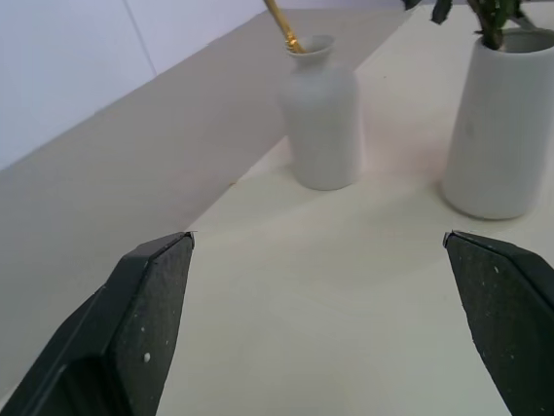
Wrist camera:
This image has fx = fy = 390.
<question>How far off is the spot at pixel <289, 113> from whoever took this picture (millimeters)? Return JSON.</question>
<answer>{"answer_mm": 355}</answer>
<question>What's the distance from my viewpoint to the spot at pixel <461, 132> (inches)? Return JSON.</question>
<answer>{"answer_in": 11.7}</answer>
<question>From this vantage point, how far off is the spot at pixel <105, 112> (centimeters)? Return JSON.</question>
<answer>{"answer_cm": 69.5}</answer>
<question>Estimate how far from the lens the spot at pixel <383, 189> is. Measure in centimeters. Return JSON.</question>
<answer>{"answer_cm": 38.5}</answer>
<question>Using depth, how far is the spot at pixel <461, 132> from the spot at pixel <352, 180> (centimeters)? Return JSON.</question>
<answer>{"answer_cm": 12.7}</answer>
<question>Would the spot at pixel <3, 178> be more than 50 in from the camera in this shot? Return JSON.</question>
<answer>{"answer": false}</answer>
